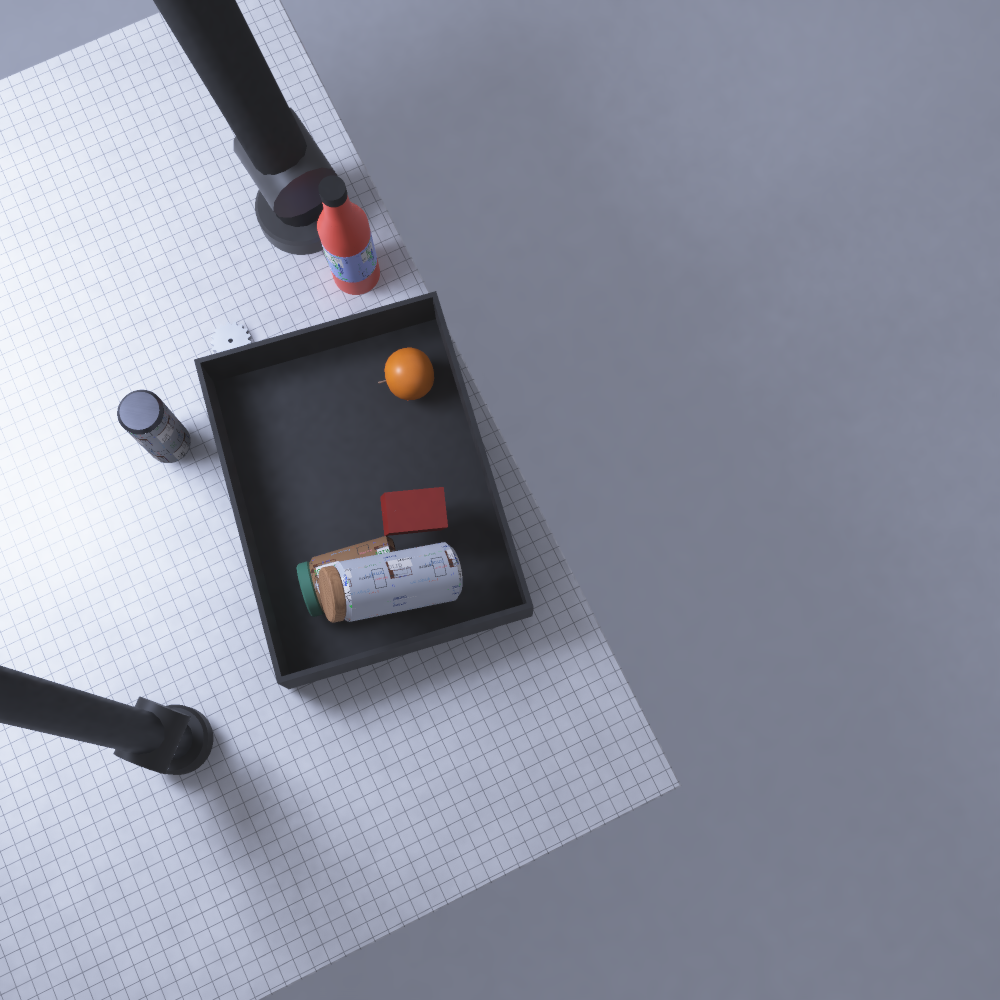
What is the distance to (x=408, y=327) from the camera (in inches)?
63.26

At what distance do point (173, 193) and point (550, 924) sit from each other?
1.334m

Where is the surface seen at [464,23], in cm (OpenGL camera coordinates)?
(-7.1, 95.9, -257.7)

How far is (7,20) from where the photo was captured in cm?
258.7

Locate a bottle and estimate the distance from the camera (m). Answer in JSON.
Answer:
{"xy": [346, 239], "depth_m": 1.474}

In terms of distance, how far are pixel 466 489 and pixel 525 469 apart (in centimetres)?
81.0

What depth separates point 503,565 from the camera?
1.536 m

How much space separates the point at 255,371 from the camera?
1595 millimetres

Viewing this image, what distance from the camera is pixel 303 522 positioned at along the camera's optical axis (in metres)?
1.550

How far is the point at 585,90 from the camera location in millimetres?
2541

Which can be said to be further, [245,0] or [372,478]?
[245,0]

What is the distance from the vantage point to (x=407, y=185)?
2.496 meters

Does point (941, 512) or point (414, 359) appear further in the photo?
point (941, 512)

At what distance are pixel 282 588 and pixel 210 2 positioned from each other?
2.208 feet

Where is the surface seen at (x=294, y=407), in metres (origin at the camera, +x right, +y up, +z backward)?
(-0.254, 0.114, -1.584)

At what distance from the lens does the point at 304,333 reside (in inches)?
60.25

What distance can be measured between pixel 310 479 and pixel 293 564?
0.107 m

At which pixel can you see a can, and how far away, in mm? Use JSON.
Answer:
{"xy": [153, 426], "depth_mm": 1445}

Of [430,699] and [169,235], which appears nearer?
[430,699]
